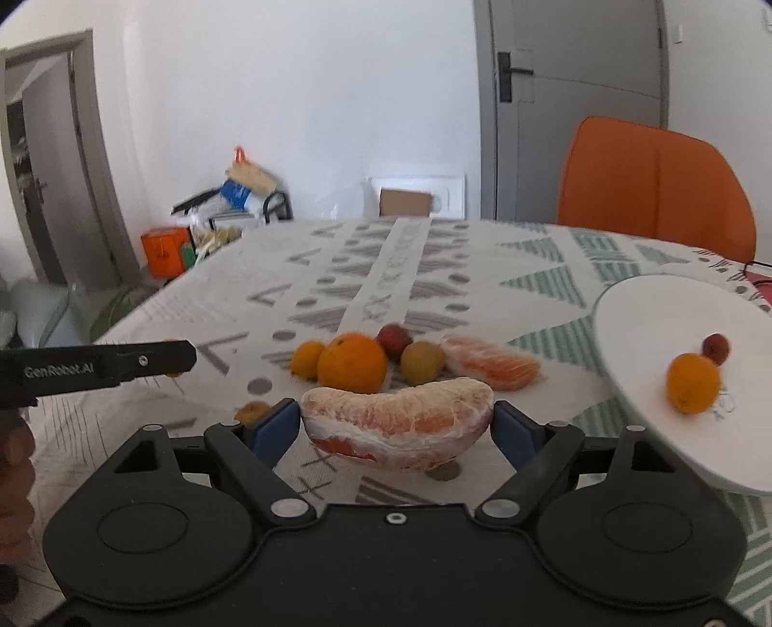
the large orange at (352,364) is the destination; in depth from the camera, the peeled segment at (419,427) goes farther
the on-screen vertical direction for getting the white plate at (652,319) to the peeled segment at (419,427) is down
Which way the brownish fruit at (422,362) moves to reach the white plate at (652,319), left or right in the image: right.
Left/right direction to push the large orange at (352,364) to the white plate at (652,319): right.
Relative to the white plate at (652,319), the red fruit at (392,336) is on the left in the image.
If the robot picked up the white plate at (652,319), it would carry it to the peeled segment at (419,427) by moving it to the left in the frame.
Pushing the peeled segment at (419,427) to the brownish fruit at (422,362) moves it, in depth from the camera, farther
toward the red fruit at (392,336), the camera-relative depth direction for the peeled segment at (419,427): farther
